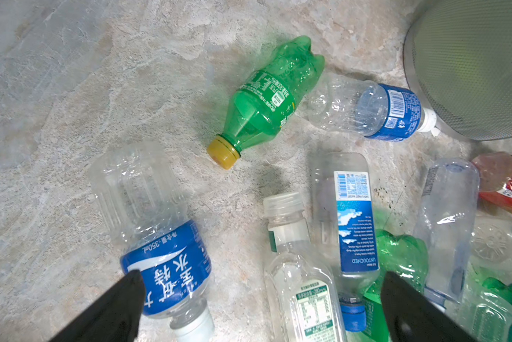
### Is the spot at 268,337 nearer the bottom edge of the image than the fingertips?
yes

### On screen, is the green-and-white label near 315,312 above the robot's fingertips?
no

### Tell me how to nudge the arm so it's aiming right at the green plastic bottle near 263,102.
0.4 cm right, 1.1 cm up

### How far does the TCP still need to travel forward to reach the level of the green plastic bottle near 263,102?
16.7 cm

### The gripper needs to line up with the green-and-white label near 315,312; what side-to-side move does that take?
4.7 cm right

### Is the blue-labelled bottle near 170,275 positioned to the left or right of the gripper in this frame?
left

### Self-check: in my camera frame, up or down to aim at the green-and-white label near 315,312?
down

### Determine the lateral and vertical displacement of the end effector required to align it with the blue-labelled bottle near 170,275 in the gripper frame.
6.8 cm left, 8.2 cm down

